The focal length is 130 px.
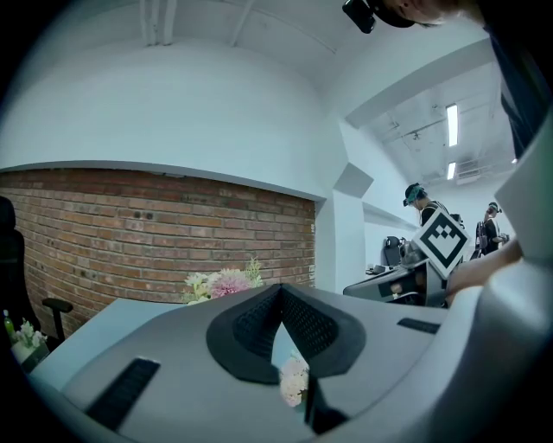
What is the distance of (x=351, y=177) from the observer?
0.849 m

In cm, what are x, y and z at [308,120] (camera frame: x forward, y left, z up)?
(94.9, -26.0, 85.5)

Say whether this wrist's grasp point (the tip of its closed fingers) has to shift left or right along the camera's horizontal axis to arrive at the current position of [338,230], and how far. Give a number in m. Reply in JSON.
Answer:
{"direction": "right", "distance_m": 0.395}

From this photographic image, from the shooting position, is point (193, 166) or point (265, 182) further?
point (265, 182)

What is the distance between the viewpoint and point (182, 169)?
507 millimetres

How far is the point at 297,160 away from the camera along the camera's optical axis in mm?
814

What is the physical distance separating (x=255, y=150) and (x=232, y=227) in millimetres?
445

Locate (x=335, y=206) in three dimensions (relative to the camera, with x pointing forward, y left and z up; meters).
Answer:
(0.856, -0.393, 0.095)

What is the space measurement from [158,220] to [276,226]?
2.176ft

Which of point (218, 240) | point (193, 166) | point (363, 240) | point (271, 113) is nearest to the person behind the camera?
point (193, 166)

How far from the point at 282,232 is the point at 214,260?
0.440 meters

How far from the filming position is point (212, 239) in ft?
2.101

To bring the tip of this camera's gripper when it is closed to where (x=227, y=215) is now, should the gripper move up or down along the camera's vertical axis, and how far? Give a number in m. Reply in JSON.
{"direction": "up", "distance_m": 0.082}

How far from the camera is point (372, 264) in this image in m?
1.375

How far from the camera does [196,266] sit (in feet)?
1.909

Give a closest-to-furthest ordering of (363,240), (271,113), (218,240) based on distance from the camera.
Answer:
(218,240) < (271,113) < (363,240)

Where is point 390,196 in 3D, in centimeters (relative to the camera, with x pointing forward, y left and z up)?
(160.1, -169.6, 35.2)

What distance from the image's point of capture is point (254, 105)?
0.710m

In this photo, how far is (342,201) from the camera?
898mm

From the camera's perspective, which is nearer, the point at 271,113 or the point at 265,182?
the point at 265,182

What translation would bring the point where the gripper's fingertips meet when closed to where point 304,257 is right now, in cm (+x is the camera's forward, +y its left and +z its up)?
(79.7, -17.8, -21.4)

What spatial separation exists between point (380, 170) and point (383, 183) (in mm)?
216

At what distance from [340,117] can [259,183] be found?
0.899 meters

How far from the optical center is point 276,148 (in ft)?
2.441

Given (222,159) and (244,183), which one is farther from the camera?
(244,183)

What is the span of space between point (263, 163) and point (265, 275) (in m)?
0.657

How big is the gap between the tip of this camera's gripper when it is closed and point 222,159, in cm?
65.4
